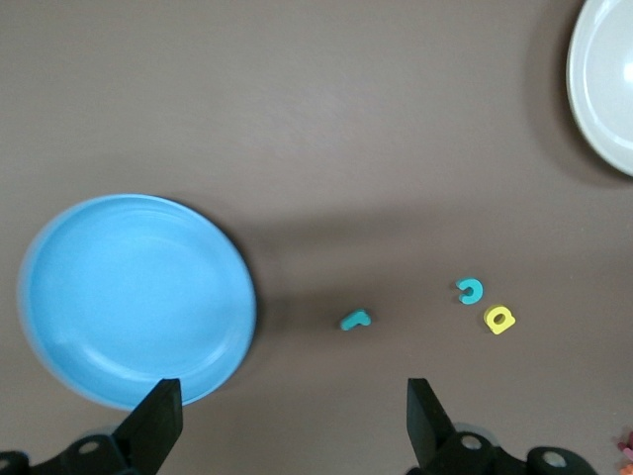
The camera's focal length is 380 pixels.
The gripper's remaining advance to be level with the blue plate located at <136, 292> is 18.2 centimeters.
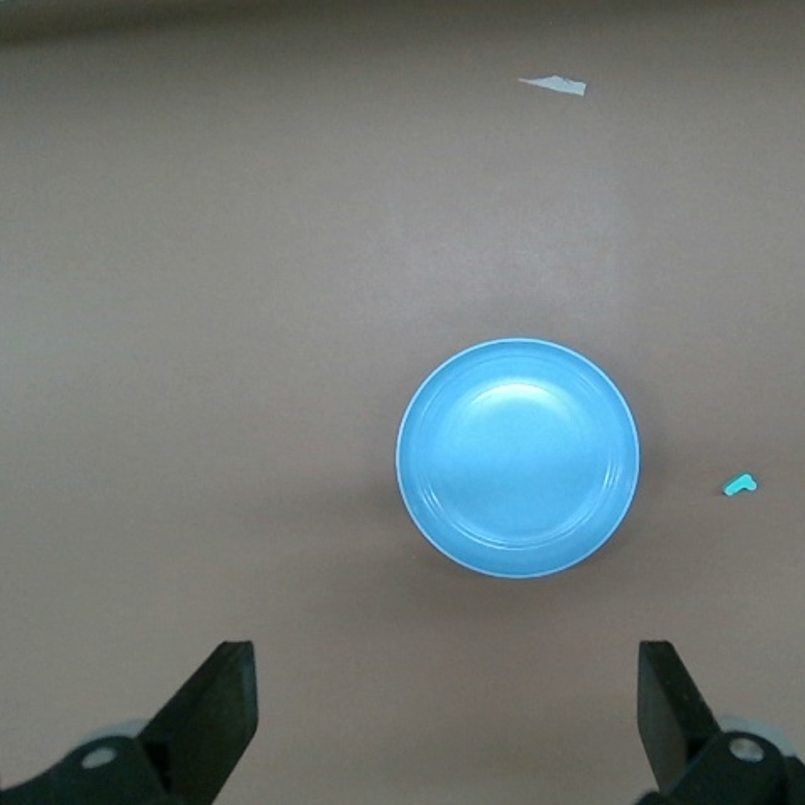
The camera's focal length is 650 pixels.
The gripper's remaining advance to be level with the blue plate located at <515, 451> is 38.1 centimeters.
